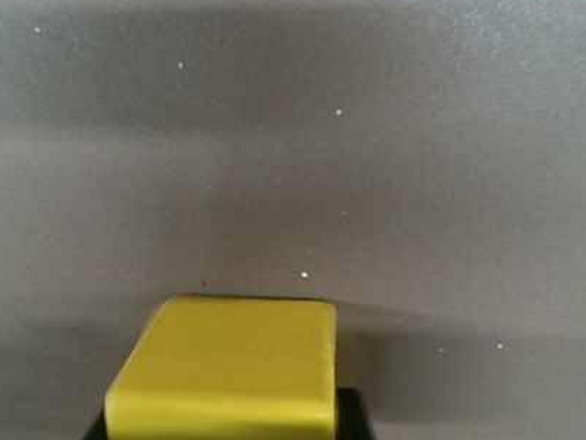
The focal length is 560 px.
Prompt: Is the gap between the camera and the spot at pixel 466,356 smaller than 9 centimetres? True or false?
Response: false

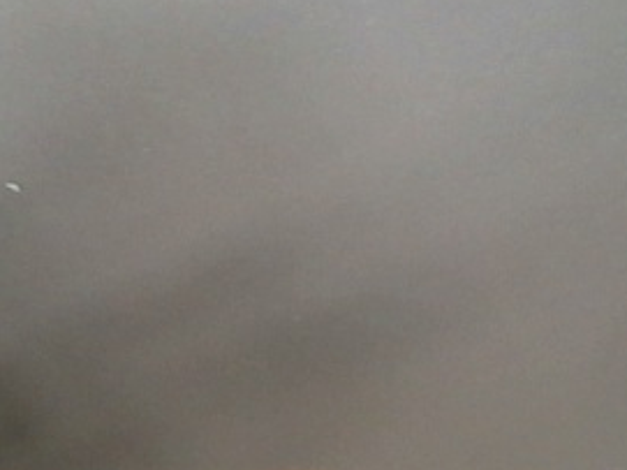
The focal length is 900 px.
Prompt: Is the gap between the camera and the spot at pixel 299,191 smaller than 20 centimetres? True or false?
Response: false

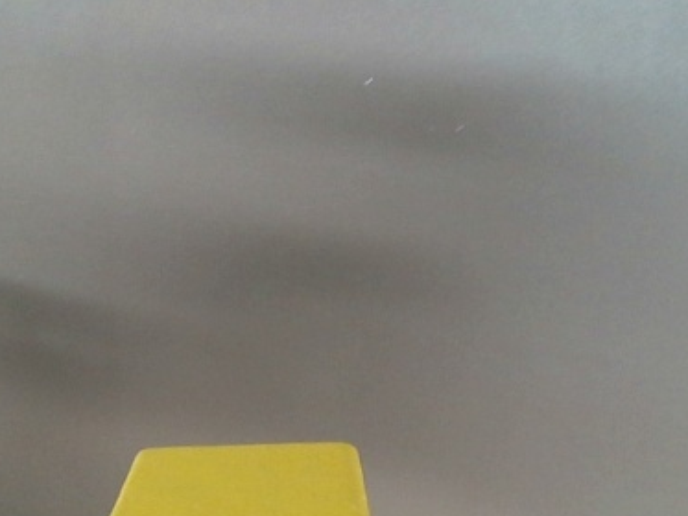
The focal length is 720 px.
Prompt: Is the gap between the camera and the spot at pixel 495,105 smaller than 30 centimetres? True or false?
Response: false

